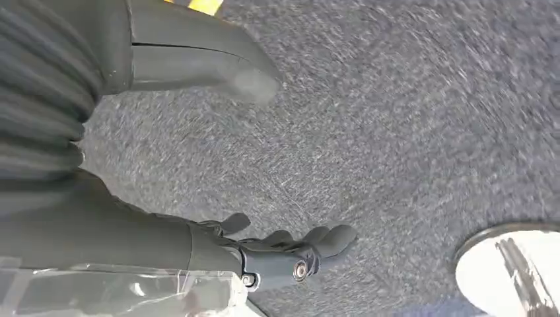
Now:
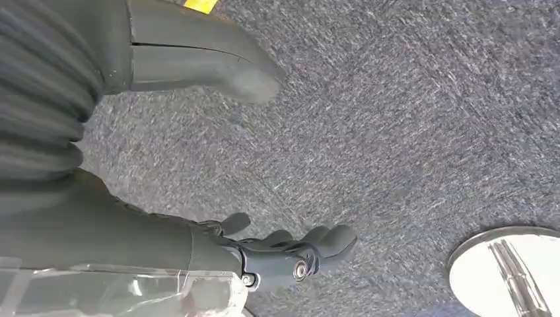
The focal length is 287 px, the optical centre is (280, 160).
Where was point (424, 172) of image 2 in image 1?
[433, 169]
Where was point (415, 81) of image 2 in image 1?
[425, 78]
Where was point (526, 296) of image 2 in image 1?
[532, 292]
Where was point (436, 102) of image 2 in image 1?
[445, 99]
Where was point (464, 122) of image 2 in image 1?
[474, 119]
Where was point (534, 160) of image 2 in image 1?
[544, 157]
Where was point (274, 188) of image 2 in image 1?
[281, 184]
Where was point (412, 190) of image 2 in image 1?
[419, 187]
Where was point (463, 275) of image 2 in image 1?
[471, 270]
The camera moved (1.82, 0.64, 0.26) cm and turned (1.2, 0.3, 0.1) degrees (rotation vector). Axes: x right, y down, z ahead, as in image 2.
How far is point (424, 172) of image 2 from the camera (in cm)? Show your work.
Match in image 1: (433, 169)
Lens distortion: small
Without the rotation = (433, 169) rotated by (-1.2, -0.3, -0.1) degrees = (431, 175)
Shift in x = 431 - 424 = 7 px, too small to triangulate
Depth by eye: about 73.4 cm
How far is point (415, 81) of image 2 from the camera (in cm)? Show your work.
Match in image 1: (425, 78)
Lens distortion: small
Without the rotation = (425, 78) rotated by (-1.2, -0.3, -0.1) degrees = (422, 84)
Shift in x = 422 - 415 = 7 px, too small to triangulate
Depth by eye: about 64.2 cm
